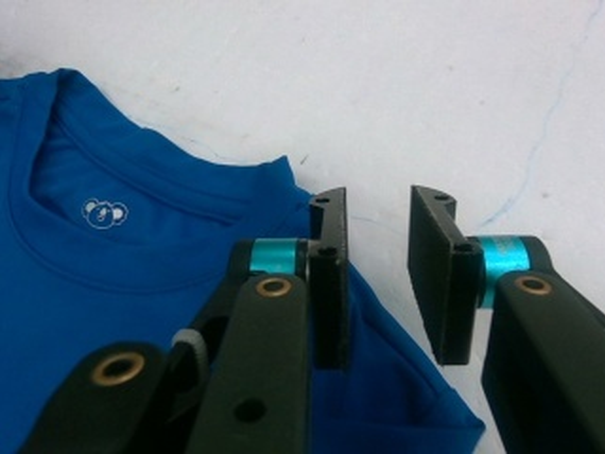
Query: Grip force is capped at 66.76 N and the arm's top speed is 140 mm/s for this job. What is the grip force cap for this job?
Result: The grip force is capped at 66.76 N.
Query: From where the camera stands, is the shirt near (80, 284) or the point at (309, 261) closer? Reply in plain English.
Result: The point at (309, 261) is closer to the camera.
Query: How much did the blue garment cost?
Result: Can't tell from the photo.
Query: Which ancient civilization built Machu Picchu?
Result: The Inca.
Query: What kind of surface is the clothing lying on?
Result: It is lying on a pale, whitish surface with a few faint bluish lines and small specks.
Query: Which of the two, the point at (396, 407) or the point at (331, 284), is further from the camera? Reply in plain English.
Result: I think the point at (396, 407).
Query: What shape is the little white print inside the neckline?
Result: Like a koala's head with round ears.
